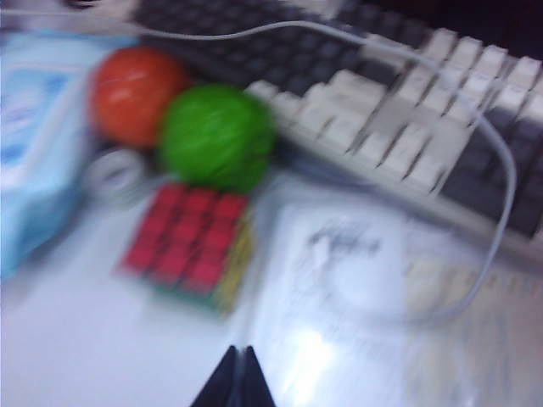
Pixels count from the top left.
Using clock directions with 12 straight ahead, is the plastic sleeve near (356, 281) nearer 9 o'clock or 3 o'clock for someone behind the camera facing the same way? -> 3 o'clock.
Which way, left or right, should a helper shove the plastic sleeve near (356, 281), as seen by the camera, so the gap between it and the gripper shrinks? -> Left.
